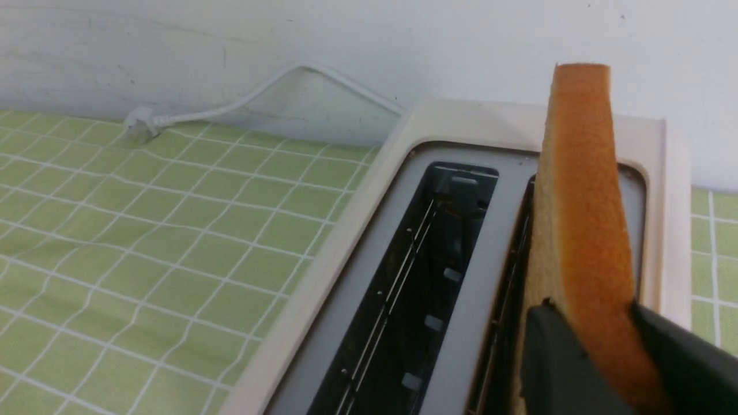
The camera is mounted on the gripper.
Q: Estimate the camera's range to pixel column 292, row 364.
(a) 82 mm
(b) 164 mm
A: (b) 164 mm
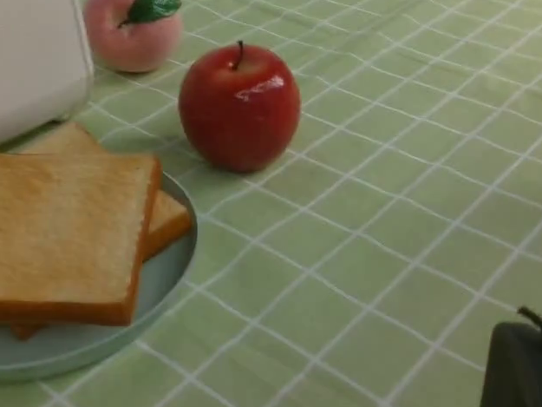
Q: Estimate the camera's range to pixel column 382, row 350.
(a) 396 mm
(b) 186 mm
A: (a) 396 mm
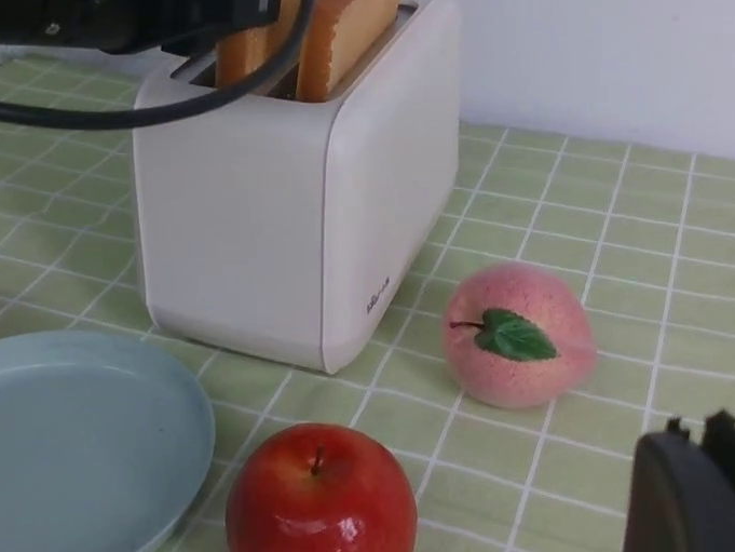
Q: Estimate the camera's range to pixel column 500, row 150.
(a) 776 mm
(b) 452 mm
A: (a) 776 mm
